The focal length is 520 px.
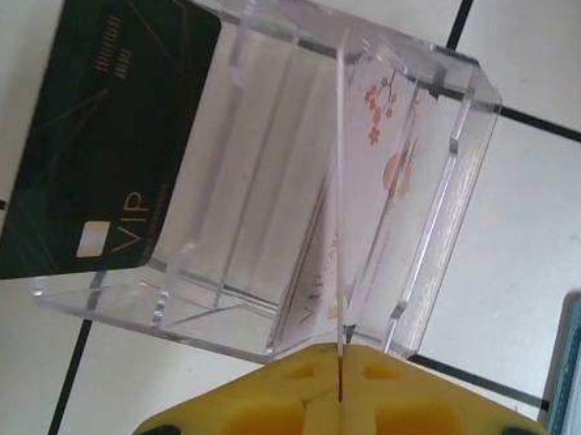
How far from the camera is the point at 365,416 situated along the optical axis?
0.07 m

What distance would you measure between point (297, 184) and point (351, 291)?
0.147ft

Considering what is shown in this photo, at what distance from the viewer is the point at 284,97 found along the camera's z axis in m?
0.20

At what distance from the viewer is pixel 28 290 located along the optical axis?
0.22 meters

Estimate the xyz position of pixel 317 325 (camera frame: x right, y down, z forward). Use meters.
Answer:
(0.009, 0.034, 0.164)

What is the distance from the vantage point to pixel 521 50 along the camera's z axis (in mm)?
180

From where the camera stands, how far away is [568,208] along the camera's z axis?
0.18 m

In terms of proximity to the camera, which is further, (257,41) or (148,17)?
(257,41)

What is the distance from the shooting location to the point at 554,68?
0.587 feet

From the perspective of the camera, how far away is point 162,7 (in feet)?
0.47

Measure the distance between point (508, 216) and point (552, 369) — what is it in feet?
0.20

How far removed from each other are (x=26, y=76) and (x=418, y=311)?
180 mm

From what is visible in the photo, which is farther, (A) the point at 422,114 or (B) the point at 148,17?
(A) the point at 422,114

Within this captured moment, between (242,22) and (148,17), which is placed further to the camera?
(242,22)

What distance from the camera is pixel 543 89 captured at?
18.0cm

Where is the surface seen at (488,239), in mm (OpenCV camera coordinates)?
(74, 8, 190)

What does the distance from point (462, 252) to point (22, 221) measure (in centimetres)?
14.4
